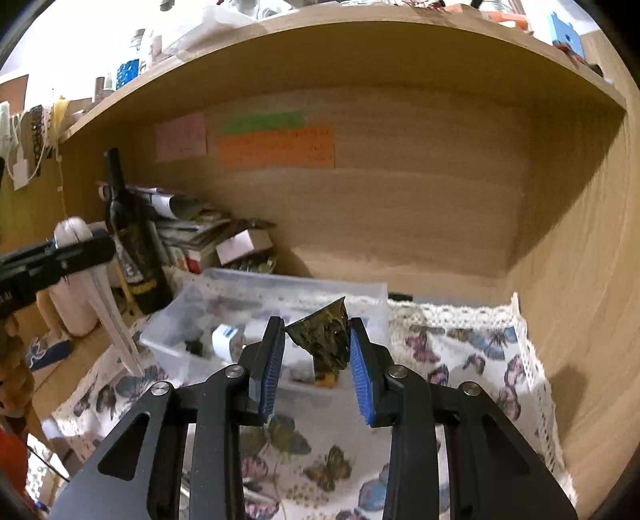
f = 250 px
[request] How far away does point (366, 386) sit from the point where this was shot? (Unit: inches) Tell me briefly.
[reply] The distance from the camera to point (366, 386) is 3.0 in.
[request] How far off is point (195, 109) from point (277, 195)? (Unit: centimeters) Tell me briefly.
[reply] The distance from point (277, 195) to point (195, 109) is 23.7 cm.
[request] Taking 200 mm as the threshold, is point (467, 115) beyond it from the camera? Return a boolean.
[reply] True
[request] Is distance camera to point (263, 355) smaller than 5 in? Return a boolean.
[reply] True
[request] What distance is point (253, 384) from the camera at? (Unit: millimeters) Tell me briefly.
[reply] Measured from the camera, point (253, 384) is 73 mm away.
